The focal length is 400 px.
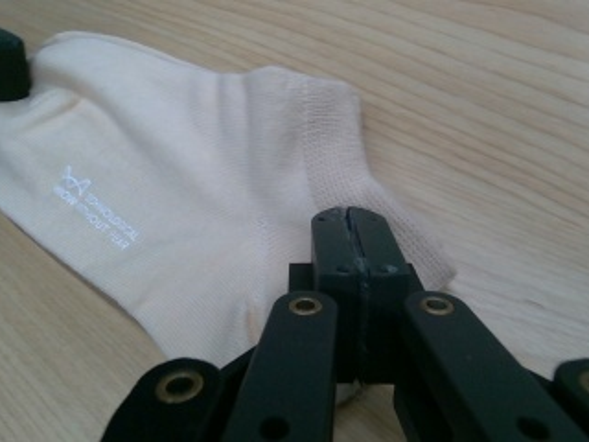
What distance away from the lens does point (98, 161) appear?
0.15 metres

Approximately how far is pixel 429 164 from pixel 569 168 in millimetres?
38

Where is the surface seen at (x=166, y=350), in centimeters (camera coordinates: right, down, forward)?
(-3.0, 3.1, 9.7)

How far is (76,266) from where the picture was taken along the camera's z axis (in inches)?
5.12

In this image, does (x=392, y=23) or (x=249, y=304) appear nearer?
(x=249, y=304)

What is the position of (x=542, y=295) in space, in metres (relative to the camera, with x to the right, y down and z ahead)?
(0.062, 0.019, 0.097)

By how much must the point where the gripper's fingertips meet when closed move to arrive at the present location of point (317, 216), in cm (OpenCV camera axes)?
(-0.9, -0.8, -1.7)

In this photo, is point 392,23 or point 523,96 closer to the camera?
point 523,96

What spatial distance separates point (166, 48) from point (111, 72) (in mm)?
27

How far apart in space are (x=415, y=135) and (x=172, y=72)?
97 millimetres

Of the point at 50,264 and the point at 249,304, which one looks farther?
the point at 50,264

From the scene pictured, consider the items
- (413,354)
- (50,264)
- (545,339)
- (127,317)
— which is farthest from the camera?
(50,264)

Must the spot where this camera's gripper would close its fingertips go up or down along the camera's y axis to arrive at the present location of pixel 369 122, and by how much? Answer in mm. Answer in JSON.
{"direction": "up", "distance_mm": 39}

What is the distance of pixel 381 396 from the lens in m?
0.09

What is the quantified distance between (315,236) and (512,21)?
0.373 ft

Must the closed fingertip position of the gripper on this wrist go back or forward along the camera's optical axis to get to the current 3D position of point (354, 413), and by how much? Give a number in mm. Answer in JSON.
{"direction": "back", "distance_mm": 27}

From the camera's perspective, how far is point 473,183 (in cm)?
11.4

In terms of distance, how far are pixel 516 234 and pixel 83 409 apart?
0.13m

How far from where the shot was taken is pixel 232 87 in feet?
0.45

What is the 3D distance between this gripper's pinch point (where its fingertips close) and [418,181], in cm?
3.0

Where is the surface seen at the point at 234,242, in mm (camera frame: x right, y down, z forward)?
(-16, 6, 109)

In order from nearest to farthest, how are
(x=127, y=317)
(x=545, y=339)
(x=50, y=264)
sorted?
(x=545, y=339) → (x=127, y=317) → (x=50, y=264)

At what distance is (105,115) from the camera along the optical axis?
6.22 inches

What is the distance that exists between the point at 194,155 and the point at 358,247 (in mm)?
69

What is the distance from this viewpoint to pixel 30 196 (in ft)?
0.49

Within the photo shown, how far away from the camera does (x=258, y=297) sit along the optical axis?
0.10 metres

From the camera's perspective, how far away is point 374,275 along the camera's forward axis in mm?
73
